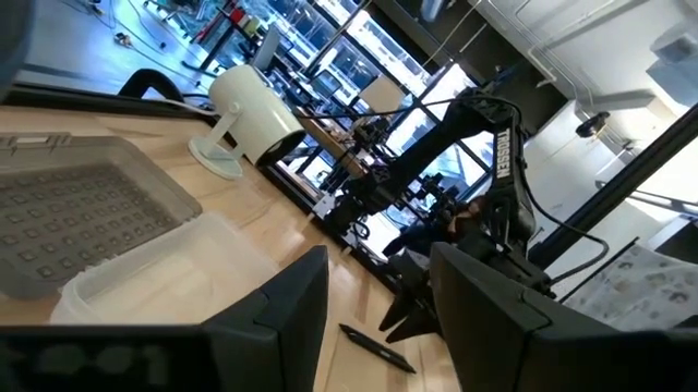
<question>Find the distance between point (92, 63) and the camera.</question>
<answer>258.3 centimeters</answer>
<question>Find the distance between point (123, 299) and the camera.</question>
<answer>27.9 centimeters</answer>
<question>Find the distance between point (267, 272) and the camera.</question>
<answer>42.5 centimeters</answer>
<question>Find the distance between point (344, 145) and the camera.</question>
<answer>209.4 centimeters</answer>
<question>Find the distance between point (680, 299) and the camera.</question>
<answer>202.4 centimeters</answer>
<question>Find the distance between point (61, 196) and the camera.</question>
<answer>31.7 centimeters</answer>
